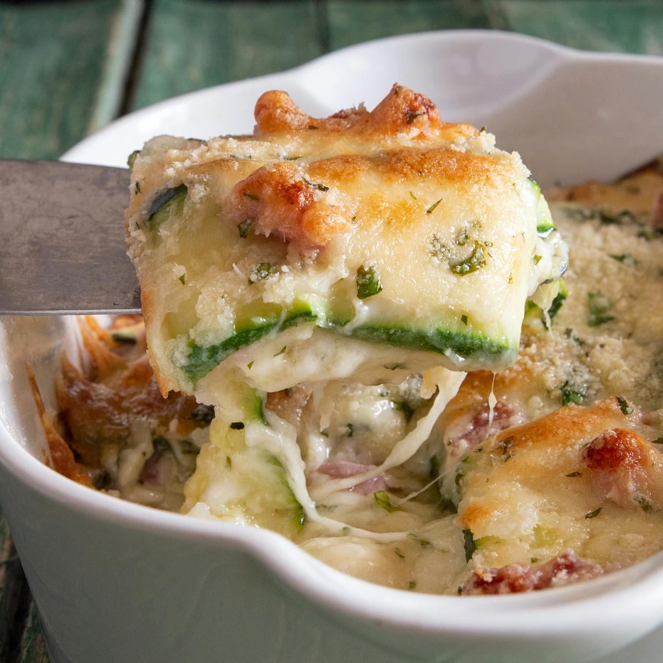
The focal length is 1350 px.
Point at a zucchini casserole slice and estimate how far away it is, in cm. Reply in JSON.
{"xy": [331, 300], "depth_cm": 22.4}
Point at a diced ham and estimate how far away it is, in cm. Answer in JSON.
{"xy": [531, 575], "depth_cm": 20.8}
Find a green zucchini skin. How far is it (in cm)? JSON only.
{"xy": [364, 331], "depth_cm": 22.5}
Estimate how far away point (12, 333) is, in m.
0.254
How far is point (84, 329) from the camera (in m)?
0.293
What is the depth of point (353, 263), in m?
0.224
